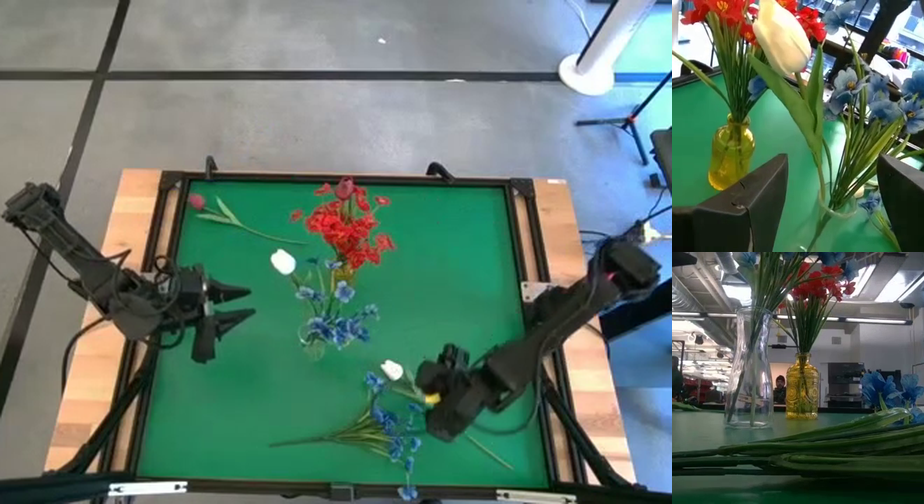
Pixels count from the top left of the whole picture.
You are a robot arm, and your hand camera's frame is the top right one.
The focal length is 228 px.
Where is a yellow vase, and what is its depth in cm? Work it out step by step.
Pixel: (730, 152)
Opposite edges: (711, 149), (752, 157)
Span in pixels = √((752 - 711)² + (157 - 149)²) = 42 px
Physical span ≈ 6.6 cm
Depth = focal length × physical span / span in pixels = 228 × 6.6 / 42 = 35.8 cm
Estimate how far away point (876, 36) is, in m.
0.625
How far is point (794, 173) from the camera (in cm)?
48.6
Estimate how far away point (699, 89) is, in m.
0.622
